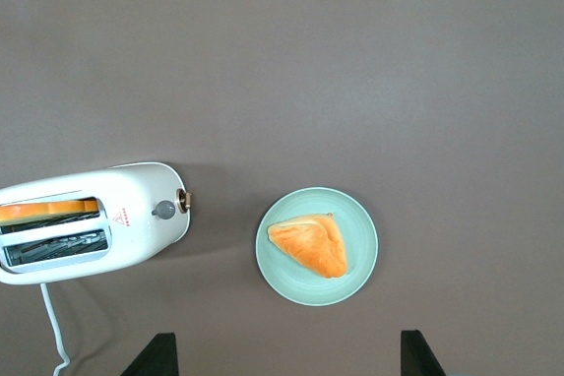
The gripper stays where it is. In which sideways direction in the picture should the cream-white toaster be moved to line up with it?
Right
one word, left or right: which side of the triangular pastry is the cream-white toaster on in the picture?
Left
